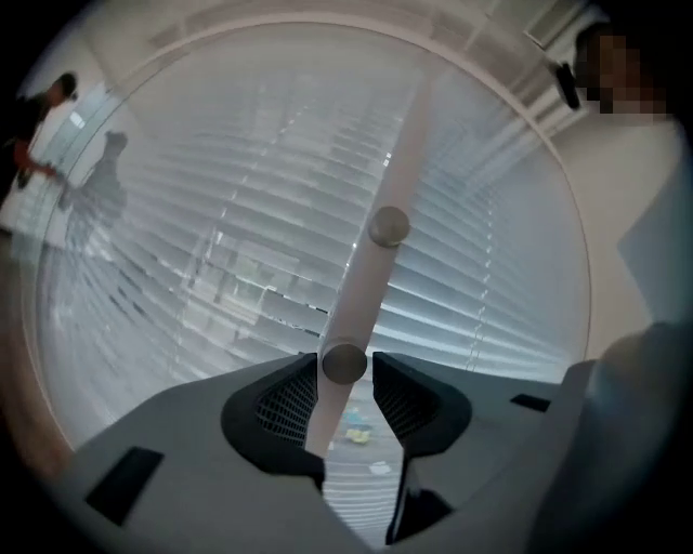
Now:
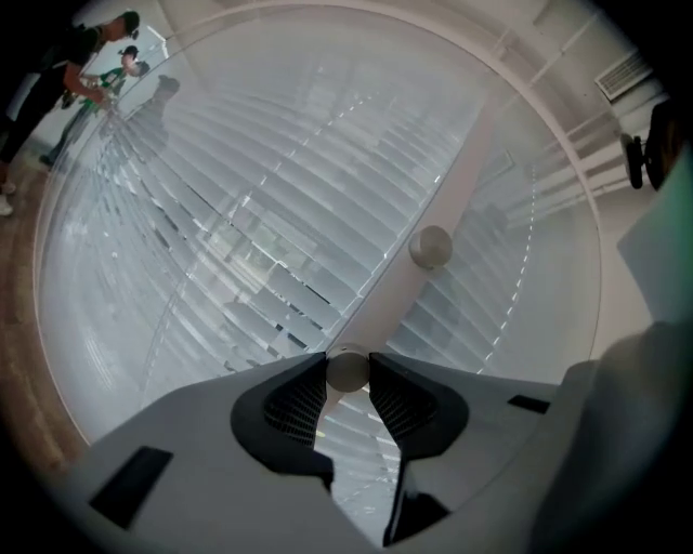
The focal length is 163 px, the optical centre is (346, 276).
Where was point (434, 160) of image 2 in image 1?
[384, 151]
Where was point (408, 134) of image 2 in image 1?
[354, 133]
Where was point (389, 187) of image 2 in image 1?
[349, 188]
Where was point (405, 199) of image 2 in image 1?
[367, 195]
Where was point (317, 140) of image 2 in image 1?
[270, 161]
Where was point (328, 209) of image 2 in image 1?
[299, 224]
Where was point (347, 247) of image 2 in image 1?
[326, 255]
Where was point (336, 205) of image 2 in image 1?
[304, 218]
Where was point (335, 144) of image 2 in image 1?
[287, 161]
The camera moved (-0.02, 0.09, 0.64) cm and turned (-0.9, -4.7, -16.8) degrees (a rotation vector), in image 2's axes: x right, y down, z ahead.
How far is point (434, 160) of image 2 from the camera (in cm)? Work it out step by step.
Same point in image 1: (384, 151)
Lens distortion: too large to triangulate
Depth by eye ≈ 14.4 cm
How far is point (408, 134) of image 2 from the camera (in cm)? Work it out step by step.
Same point in image 1: (354, 133)
Lens distortion: too large to triangulate
Depth by eye ≈ 14.4 cm
